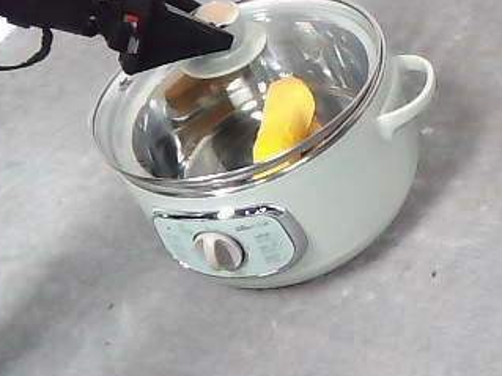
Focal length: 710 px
* **the pot at x=284, y=164 - width:** 23 cm
* **the yellow corn at x=284, y=117 distance from viewpoint:** 60 cm
